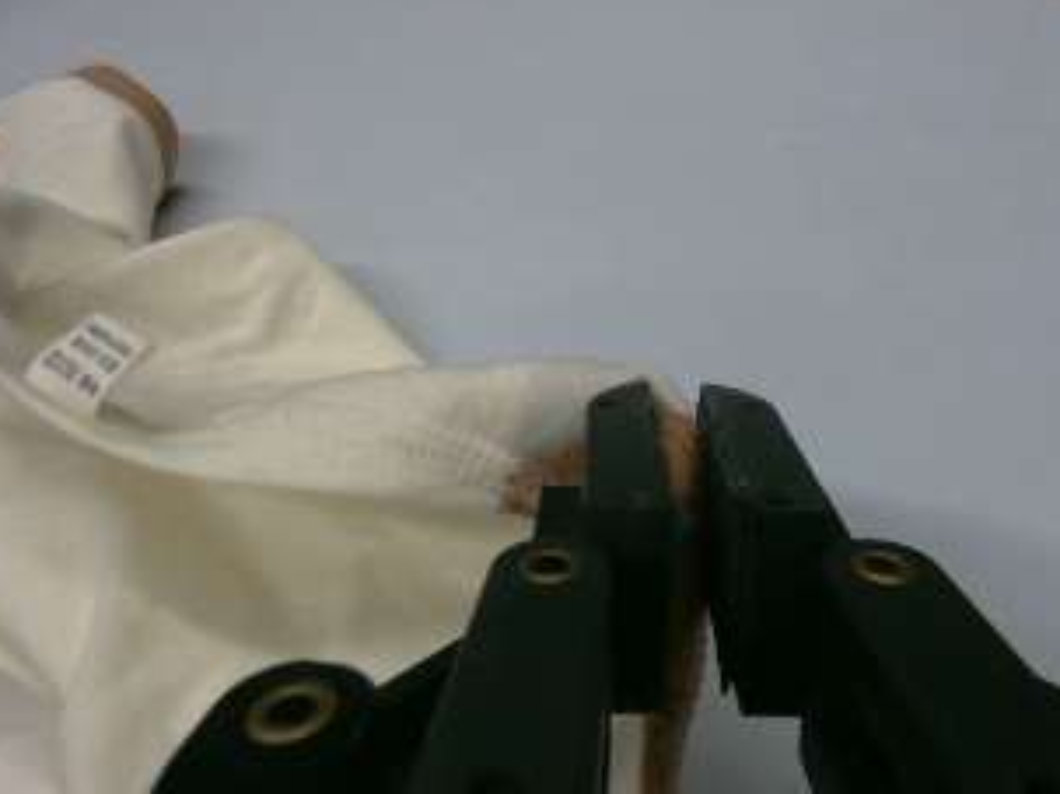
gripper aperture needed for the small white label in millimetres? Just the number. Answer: 16
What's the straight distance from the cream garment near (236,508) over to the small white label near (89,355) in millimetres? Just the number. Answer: 59
